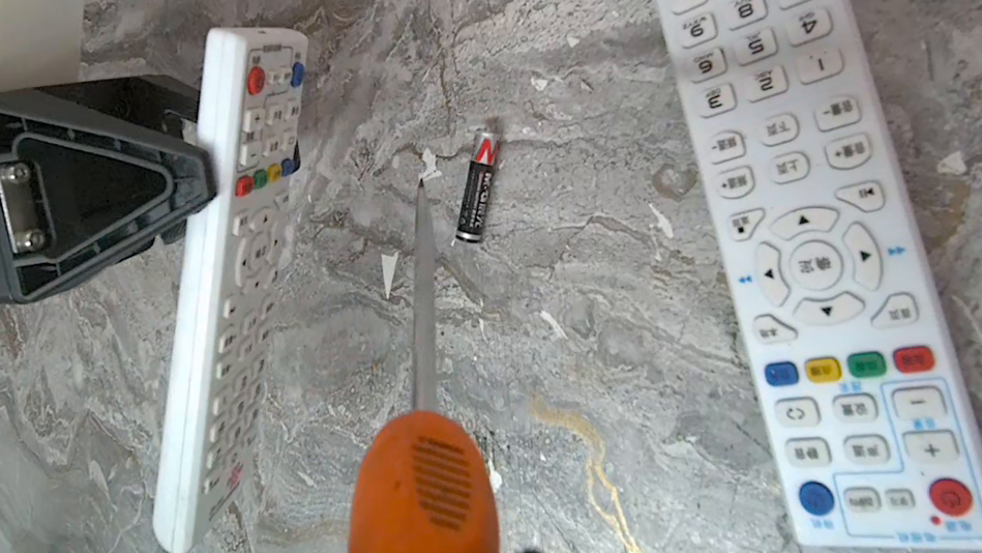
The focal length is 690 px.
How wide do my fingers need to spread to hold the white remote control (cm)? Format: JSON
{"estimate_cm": 3.2}
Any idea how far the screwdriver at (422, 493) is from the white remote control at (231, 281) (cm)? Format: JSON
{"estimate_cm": 14.2}
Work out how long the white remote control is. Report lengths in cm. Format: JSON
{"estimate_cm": 16.3}
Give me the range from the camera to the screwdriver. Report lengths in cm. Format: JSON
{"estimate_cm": 10.0}
